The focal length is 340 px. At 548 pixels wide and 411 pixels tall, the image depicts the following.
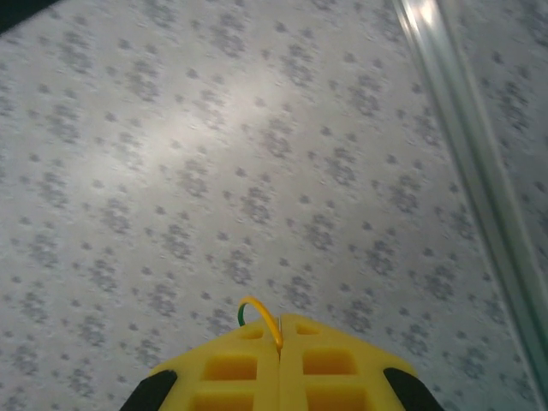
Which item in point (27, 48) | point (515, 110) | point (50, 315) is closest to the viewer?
point (515, 110)

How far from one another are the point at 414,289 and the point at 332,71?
0.971 feet

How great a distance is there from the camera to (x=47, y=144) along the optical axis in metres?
0.421

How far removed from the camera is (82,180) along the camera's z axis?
1.402 ft

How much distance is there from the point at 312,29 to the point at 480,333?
1.465ft

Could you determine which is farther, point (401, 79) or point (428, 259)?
point (428, 259)

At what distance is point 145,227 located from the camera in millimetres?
436

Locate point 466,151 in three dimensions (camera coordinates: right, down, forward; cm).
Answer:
(22.6, -6.4, 39.3)

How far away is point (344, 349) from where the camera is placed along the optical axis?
71mm

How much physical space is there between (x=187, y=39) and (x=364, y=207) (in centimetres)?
29.4

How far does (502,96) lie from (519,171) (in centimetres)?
9.0

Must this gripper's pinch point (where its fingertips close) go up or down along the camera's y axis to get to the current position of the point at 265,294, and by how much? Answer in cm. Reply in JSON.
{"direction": "down", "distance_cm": 8.3}

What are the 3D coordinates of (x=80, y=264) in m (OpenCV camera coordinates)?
(-0.265, 0.079, 0.450)

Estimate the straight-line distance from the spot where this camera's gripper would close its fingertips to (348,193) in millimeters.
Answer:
340

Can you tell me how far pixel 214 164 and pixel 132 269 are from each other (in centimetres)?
18.2

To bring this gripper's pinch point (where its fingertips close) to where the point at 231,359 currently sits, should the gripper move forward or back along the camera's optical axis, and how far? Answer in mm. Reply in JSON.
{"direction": "back", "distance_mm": 22}

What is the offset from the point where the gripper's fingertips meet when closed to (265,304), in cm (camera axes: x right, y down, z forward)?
(-1.5, 9.7, 35.7)

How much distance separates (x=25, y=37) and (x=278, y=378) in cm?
51.2

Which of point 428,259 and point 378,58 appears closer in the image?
point 378,58

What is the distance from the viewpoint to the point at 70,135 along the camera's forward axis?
0.418 meters

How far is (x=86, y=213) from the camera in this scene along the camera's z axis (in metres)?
0.436

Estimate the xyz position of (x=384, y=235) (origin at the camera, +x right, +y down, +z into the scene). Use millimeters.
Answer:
(139, 38, 426)

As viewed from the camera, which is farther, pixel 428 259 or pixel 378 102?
pixel 428 259

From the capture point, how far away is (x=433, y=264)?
430 mm

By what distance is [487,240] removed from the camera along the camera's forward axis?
412 mm

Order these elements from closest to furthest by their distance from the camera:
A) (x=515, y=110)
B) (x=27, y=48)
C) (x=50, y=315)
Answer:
(x=515, y=110) < (x=27, y=48) < (x=50, y=315)

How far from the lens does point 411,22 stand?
1.217ft
